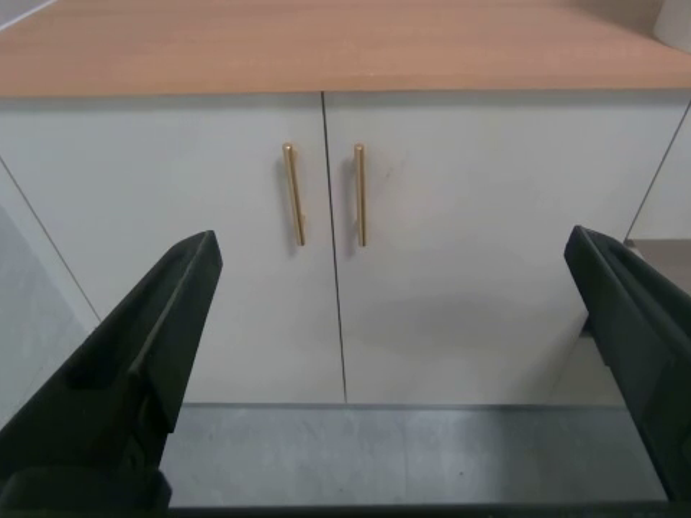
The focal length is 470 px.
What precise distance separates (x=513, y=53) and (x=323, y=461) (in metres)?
0.876

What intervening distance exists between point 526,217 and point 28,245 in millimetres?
705

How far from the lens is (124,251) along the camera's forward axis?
0.684 metres

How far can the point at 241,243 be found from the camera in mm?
672

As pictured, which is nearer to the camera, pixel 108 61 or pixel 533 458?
pixel 108 61

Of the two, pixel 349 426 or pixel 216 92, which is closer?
pixel 216 92

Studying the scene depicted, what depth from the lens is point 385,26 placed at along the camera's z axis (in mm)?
632

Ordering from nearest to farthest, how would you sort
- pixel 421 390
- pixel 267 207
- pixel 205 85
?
pixel 205 85 → pixel 267 207 → pixel 421 390

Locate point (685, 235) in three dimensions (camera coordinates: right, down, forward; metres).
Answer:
(0.493, -0.034, 0.653)

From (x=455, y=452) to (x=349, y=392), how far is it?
0.288 m

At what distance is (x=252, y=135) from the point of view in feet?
1.807

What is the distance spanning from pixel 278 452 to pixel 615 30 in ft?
3.284

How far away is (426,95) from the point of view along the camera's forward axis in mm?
509

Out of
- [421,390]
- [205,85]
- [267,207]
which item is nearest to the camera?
[205,85]

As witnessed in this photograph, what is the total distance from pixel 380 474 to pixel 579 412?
0.489 metres

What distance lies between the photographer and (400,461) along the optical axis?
1.015m

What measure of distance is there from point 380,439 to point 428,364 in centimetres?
27.4

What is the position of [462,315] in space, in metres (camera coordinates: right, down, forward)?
(0.198, 0.096, 0.782)

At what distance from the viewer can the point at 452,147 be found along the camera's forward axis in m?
0.556

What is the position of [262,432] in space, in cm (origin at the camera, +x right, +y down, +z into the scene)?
(-19.0, 40.1, 107.8)

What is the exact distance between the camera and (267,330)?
81.6cm

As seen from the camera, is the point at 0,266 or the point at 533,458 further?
the point at 533,458

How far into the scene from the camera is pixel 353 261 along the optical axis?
2.282 ft
